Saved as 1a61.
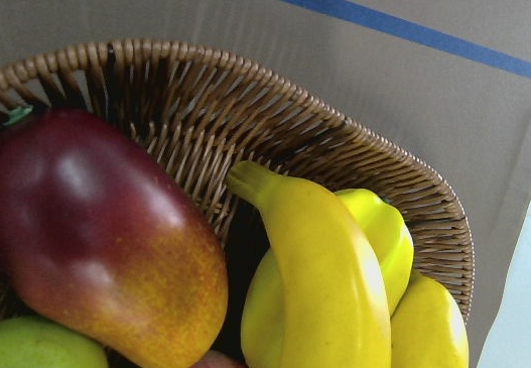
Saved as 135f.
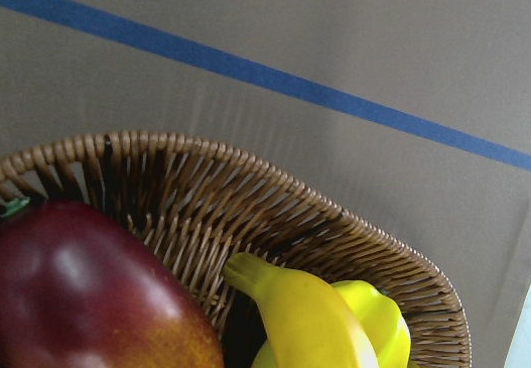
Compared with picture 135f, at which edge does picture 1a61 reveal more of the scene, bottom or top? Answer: Bottom.
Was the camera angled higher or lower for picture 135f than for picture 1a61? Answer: Higher.
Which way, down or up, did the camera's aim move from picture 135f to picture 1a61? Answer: Down.
